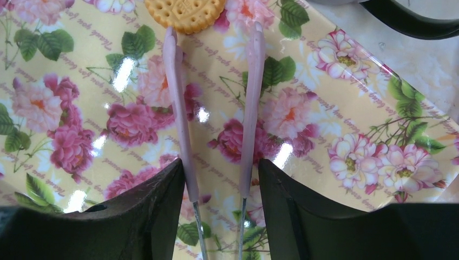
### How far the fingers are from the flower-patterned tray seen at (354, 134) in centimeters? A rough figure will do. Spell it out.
Nine centimetres.

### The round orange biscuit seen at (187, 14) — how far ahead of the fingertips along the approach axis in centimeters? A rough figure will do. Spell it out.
Six centimetres.

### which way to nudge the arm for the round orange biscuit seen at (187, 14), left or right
Left.

